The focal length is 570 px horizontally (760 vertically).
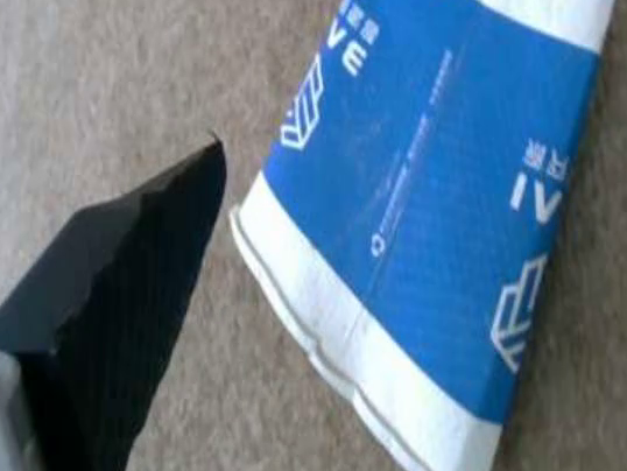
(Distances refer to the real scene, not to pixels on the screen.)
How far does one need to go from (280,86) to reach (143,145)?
118mm

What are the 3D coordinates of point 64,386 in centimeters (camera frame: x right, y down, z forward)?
(-3.1, 1.4, 7.8)

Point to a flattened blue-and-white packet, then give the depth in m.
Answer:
(434,213), 0.162 m

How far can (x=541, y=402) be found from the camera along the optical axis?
0.495 feet

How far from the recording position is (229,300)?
0.25 m

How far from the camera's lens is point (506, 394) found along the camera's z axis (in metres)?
0.15

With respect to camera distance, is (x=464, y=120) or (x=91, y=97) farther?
(x=91, y=97)

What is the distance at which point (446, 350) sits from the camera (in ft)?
0.51

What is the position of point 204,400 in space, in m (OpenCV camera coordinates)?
(-0.046, 0.053, 0.261)

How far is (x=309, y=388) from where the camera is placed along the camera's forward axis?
21.7 cm

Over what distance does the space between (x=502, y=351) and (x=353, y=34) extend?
92 millimetres

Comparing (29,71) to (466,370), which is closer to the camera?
(466,370)

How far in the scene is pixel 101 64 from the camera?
37.3 cm

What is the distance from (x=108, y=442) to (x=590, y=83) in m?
0.12

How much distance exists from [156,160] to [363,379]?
186 mm

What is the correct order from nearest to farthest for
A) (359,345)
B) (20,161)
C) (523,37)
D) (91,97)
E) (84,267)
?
(84,267)
(523,37)
(359,345)
(91,97)
(20,161)

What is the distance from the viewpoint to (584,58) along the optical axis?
5.20 inches

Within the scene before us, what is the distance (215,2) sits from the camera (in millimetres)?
286
